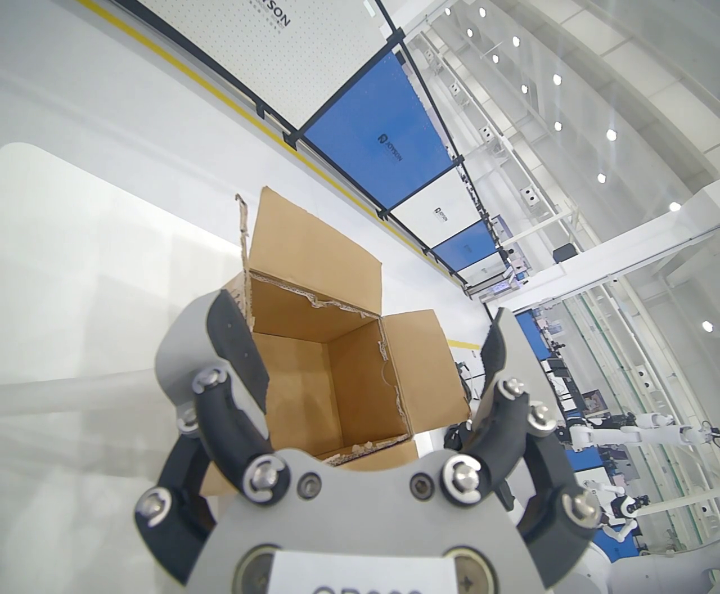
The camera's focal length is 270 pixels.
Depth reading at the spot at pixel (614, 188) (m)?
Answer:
4.6 meters
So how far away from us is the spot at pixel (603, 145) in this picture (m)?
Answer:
4.5 meters
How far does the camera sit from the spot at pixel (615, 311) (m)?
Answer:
4.9 meters
